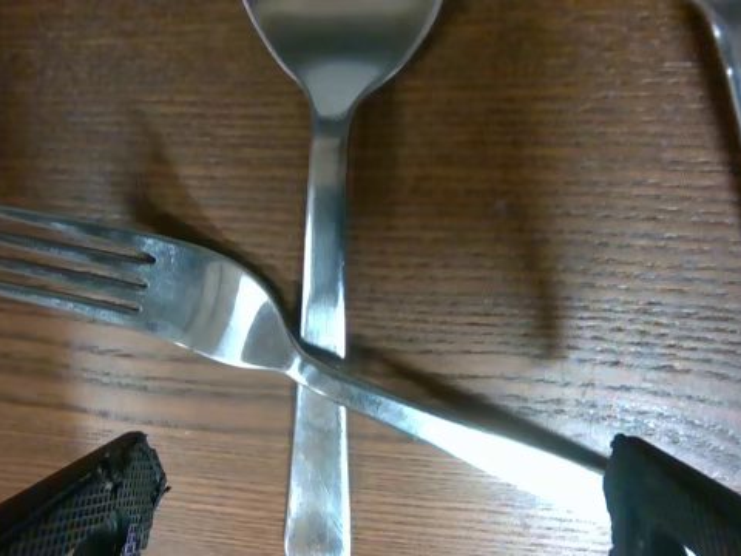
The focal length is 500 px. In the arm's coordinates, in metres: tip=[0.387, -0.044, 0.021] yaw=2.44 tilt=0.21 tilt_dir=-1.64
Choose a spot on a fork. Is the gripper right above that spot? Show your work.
Fork: pixel (152, 284)
Going straight down, the gripper lands at: (394, 384)
Gap right in the image: about -0.060 m
Gap up in the image: about 0.024 m
Image right, in the arm's axes = (cos(yaw), sin(yaw)) = (cos(2.44), sin(2.44)) = (-0.764, 0.645)
Image up, in the arm's axes = (-sin(yaw), cos(yaw)) = (-0.645, -0.764)
Move = gap right * image right + gap up * image up = -0.060 * (-0.764, 0.645) + 0.024 * (-0.645, -0.764) = (0.030, -0.057) m
New position = tip + move = (0.387, -0.044) + (0.030, -0.057) = (0.417, -0.101) m
Length of the move = sqrt(0.030^2 + (-0.057)^2) = 0.064 m
Lined up (within 0.02 m)? 0.064 >= 0.02, so no
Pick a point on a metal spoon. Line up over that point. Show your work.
Metal spoon: pixel (343, 44)
Going straight down, the gripper lands at: (394, 384)
Gap right in the image: about -0.010 m
Gap up in the image: about 0.077 m
Image right, in the arm's axes = (cos(yaw), sin(yaw)) = (cos(2.44), sin(2.44)) = (-0.764, 0.645)
Image up, in the arm's axes = (-sin(yaw), cos(yaw)) = (-0.645, -0.764)
Move = gap right * image right + gap up * image up = -0.010 * (-0.764, 0.645) + 0.077 * (-0.645, -0.764) = (-0.042, -0.065) m
New position = tip + move = (0.387, -0.044) + (-0.042, -0.065) = (0.345, -0.109) m
Length of the move = sqrt((-0.042)^2 + (-0.065)^2) = 0.077 m
Lined up before the move (within 0.02 m)? 0.077 >= 0.02, so no
